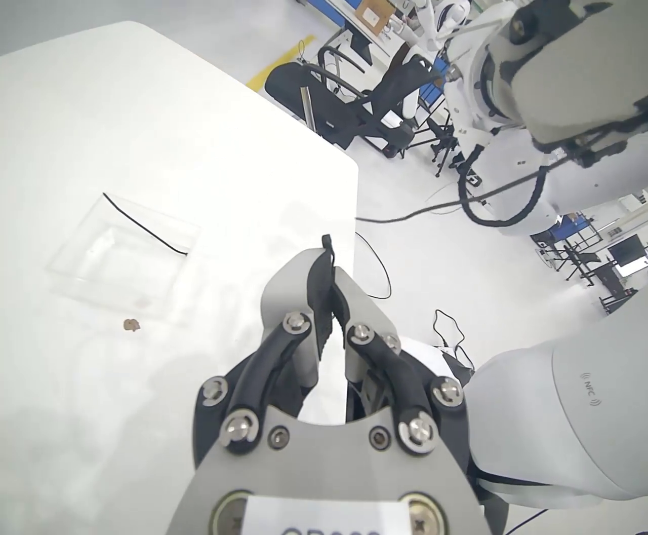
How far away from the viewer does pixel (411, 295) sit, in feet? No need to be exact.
About 6 ft
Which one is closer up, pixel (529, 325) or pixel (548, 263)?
Pixel (529, 325)
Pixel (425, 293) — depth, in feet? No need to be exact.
About 6 ft
